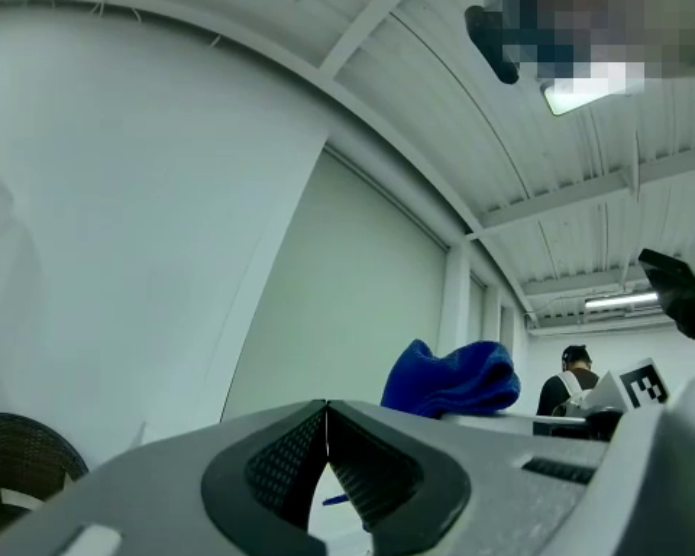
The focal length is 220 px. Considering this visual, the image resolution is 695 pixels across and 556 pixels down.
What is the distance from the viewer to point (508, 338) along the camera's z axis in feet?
8.722

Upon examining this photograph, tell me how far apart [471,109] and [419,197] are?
79.9cm

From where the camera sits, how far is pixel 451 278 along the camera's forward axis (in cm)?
201.4

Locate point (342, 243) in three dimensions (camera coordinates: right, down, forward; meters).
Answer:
(-0.032, -0.227, 1.442)

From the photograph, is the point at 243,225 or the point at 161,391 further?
the point at 243,225

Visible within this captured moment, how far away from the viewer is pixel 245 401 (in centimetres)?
88.6

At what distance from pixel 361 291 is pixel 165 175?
127.6 cm

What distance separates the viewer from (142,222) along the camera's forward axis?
0.676 metres

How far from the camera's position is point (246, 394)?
0.901m

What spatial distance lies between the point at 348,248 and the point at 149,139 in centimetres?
129.9

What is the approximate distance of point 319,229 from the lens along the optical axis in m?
1.360

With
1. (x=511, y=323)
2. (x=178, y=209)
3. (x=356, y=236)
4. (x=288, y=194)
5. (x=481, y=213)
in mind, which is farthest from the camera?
(x=511, y=323)

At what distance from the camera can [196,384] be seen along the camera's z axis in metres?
0.677

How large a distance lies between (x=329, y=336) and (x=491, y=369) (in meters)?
1.162

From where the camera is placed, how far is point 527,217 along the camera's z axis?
159.9 centimetres

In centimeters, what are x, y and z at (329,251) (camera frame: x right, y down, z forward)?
(-11.3, -17.0, 137.0)

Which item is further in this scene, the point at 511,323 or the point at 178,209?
the point at 511,323
